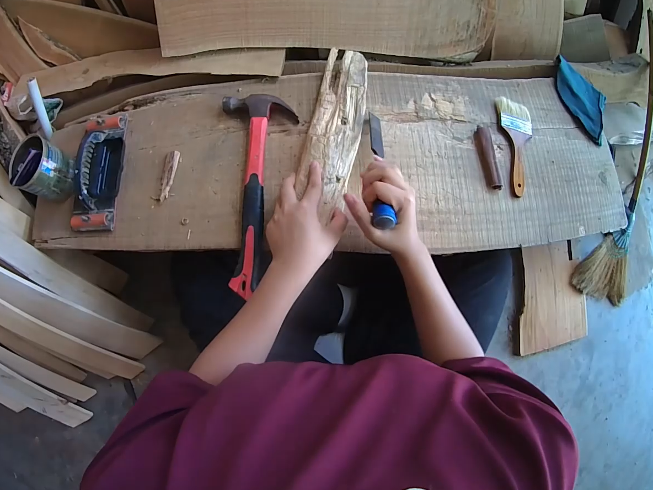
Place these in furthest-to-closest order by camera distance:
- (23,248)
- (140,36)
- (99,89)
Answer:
(99,89)
(140,36)
(23,248)

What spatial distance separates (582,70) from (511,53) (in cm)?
20.2

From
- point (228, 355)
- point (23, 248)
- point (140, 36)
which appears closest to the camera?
point (228, 355)

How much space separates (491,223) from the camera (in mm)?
517

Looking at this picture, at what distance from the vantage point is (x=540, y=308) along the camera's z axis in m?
0.768

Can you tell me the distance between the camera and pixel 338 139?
0.495m

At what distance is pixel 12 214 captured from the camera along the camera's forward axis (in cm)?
47.1

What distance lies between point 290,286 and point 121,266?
0.600 meters

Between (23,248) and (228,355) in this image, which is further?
(23,248)

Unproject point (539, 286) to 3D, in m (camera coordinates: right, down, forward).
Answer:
(0.580, 0.118, 0.783)

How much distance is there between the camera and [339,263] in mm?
703

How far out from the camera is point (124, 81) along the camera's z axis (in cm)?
57.2

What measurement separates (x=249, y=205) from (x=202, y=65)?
0.295 m

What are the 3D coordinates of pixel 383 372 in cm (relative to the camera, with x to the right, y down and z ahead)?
(5.6, 11.9, 29.9)

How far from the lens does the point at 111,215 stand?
49.9 cm

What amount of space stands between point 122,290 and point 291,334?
1.581 feet

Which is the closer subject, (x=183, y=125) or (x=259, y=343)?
(x=259, y=343)

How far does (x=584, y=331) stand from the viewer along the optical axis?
760 mm

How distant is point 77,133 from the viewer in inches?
20.30

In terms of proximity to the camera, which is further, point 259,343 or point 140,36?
point 140,36

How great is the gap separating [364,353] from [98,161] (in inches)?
24.09

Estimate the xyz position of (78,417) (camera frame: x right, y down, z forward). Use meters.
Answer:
(-0.657, 0.494, 0.656)

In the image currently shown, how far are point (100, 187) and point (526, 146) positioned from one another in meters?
0.786
